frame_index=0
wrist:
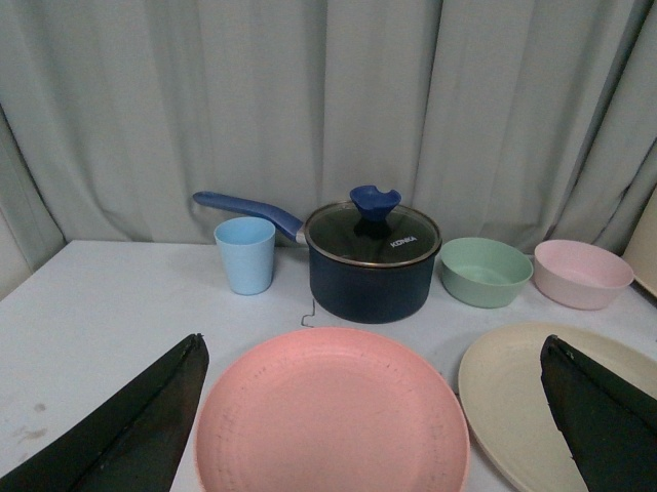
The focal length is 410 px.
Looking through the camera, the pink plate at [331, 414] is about 381 millimeters away.
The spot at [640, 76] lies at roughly 474 millimeters from the camera.
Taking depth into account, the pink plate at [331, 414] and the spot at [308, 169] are 317 millimeters apart.
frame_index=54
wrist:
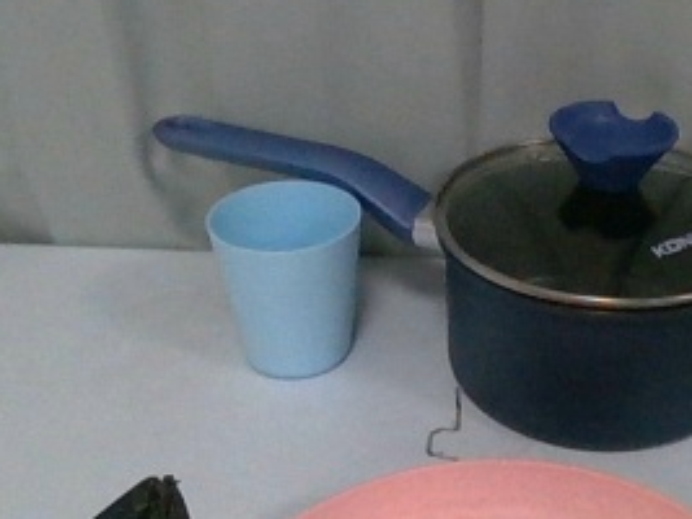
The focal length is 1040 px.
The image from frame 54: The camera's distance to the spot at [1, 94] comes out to 604 millimeters.
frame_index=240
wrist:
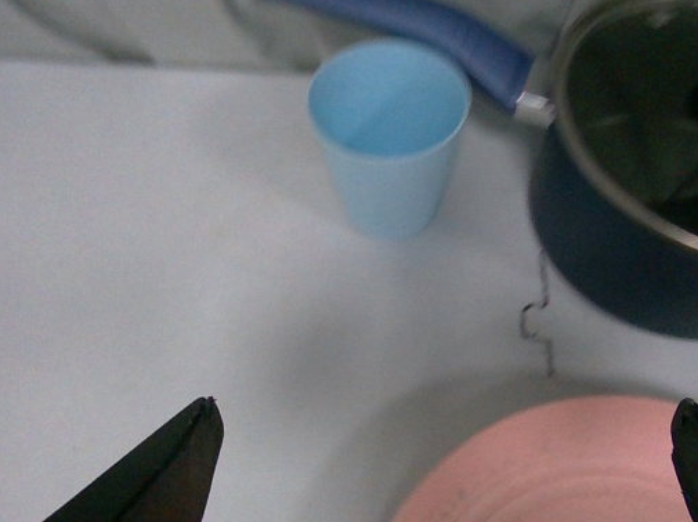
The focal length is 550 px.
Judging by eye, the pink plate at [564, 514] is 233 millimeters from the camera.
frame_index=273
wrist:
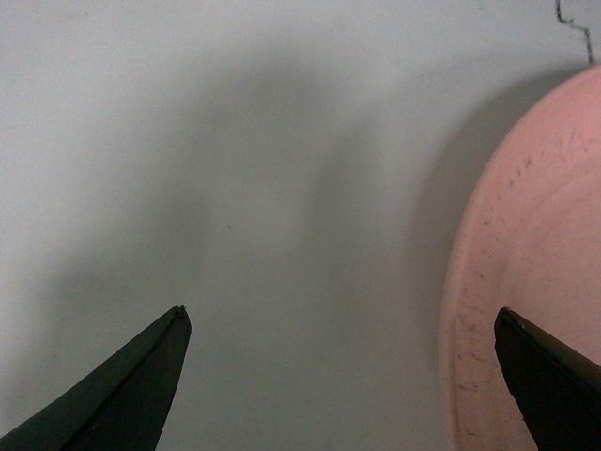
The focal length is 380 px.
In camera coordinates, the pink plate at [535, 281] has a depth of 120 millimeters.
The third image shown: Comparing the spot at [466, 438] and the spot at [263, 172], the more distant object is the spot at [263, 172].
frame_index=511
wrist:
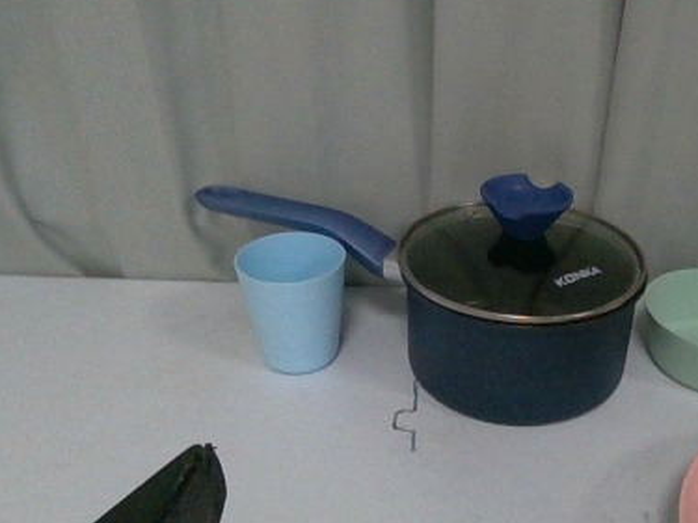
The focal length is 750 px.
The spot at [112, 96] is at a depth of 557 millimeters.
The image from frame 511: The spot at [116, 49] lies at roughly 538 millimeters from the camera.
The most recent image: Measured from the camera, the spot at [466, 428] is 486 millimeters away.
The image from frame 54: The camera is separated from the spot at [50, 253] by 686 millimeters.
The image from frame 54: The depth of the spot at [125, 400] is 549 millimeters.
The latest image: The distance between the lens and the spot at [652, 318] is 516 millimeters.
